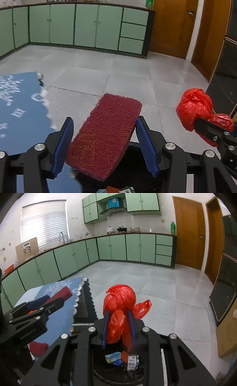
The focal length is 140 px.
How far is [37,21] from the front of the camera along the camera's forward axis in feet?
6.079

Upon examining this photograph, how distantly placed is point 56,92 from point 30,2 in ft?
8.172

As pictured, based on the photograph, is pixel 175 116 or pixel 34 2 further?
pixel 34 2

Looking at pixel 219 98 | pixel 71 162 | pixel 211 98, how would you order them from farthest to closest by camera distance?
pixel 211 98
pixel 219 98
pixel 71 162

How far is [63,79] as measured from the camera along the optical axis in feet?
4.319

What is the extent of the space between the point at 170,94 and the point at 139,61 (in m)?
0.803

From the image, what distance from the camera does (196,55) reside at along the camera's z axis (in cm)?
234.0

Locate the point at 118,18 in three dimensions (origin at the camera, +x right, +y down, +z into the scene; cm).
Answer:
(2.3, -111.2, 179.7)

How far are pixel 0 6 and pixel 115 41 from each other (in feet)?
7.163

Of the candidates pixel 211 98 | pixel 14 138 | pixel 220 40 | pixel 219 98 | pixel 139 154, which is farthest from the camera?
pixel 220 40

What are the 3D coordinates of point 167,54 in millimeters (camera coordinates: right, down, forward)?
(977, -790, 2566)

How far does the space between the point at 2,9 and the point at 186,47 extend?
3.235 meters

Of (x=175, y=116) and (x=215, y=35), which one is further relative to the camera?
(x=215, y=35)

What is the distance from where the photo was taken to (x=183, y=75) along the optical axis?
1.847 meters

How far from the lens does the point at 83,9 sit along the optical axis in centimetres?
174.4

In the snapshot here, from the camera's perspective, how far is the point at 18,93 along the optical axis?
288 millimetres

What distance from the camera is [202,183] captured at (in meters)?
0.055

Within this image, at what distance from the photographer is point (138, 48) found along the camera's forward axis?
80.26 inches

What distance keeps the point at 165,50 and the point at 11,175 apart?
2798mm

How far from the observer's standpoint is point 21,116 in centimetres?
23.8

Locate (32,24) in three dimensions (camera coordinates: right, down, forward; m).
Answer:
(-1.494, -1.231, 1.882)

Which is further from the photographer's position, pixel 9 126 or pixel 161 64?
pixel 161 64

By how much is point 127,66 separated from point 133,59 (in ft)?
0.992
